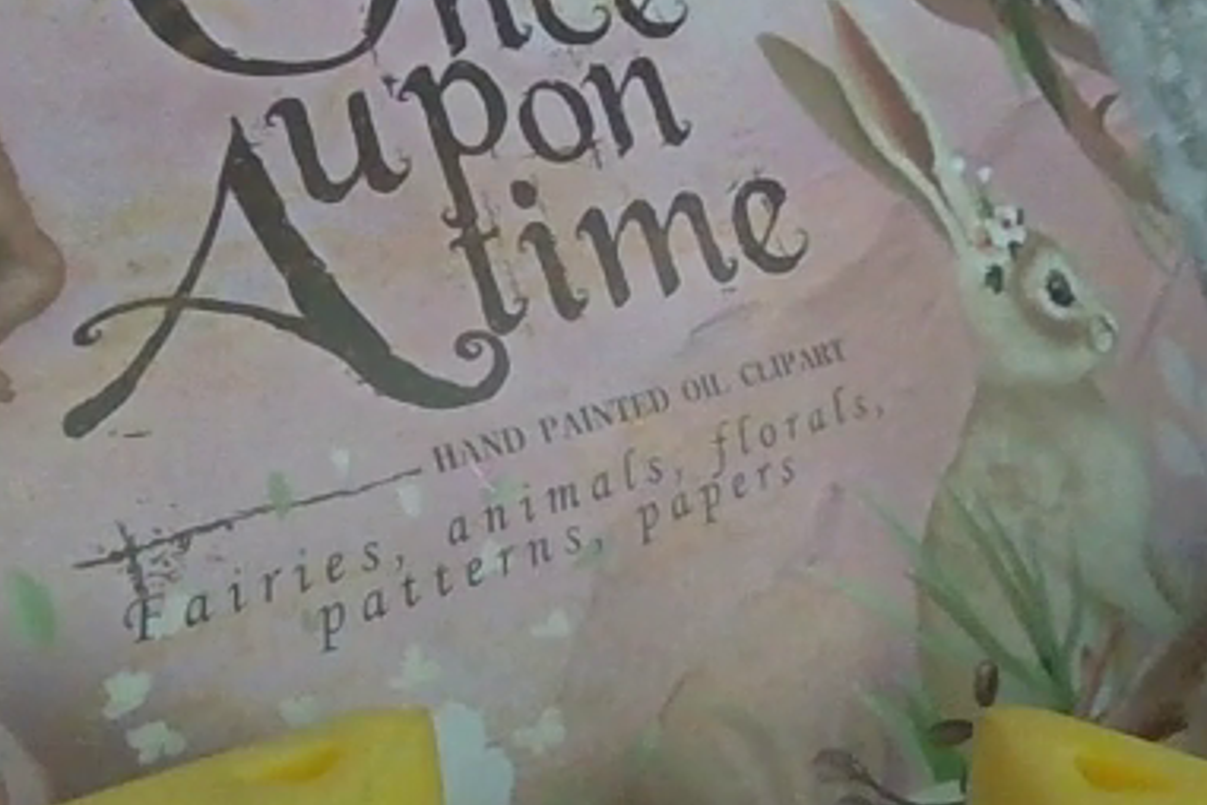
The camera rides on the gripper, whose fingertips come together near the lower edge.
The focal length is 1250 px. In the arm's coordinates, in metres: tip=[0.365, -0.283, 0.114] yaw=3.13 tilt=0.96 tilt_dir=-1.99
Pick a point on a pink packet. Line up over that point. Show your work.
Pink packet: at (448, 185)
Where the gripper would land: (621, 776)
Gap right in the image: about -0.020 m
Gap up in the image: about 0.048 m
Image right, in the arm's axes = (cos(yaw), sin(yaw)) = (cos(3.13), sin(3.13)) = (-1.000, 0.012)
Image up, in the arm's axes = (-sin(yaw), cos(yaw)) = (-0.012, -1.000)
Move = gap right * image right + gap up * image up = -0.020 * (-1.000, 0.012) + 0.048 * (-0.012, -1.000) = (0.019, -0.048) m
New position = tip + move = (0.365, -0.283) + (0.019, -0.048) = (0.384, -0.331) m
Length of the move = sqrt(0.019^2 + (-0.048)^2) = 0.052 m
Lined up before the move (within 0.02 m)? 0.052 >= 0.02, so no
